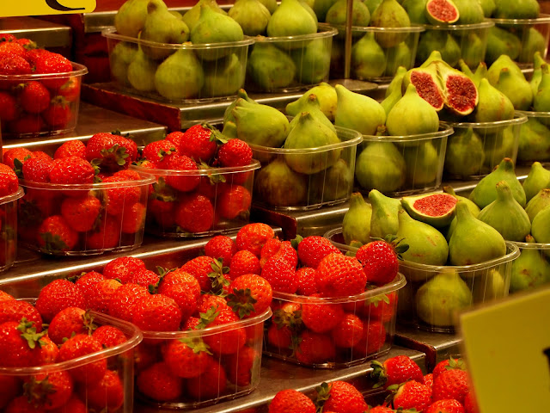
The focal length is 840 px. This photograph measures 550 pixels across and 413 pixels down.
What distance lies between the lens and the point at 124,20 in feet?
8.39

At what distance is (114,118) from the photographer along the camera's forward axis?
252 cm

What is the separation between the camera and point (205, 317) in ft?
5.17

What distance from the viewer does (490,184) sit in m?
2.24

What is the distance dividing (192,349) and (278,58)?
1363 mm

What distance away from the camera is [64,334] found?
1468mm

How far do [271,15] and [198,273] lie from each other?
1260 mm

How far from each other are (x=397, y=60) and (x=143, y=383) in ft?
5.68

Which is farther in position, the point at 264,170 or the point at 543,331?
the point at 264,170

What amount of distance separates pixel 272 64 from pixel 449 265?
38.2 inches

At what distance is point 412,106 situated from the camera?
7.93ft

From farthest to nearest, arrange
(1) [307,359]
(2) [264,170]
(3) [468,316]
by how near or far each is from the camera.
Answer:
(2) [264,170]
(1) [307,359]
(3) [468,316]

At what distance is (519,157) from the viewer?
2877mm

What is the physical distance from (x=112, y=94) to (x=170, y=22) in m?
0.33

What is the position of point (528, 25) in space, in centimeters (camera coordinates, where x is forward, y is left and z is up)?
(324, -98, 70)

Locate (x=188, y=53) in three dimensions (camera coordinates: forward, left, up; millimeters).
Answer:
(2424, 250, 441)

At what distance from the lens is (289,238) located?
7.29ft

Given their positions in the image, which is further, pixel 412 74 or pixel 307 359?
pixel 412 74

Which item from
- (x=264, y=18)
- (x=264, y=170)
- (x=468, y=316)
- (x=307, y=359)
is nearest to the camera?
(x=468, y=316)

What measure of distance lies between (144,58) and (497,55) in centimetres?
145

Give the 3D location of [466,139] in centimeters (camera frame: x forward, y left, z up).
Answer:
(260, -59, 21)

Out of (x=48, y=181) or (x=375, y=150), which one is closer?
(x=48, y=181)

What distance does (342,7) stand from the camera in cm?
295
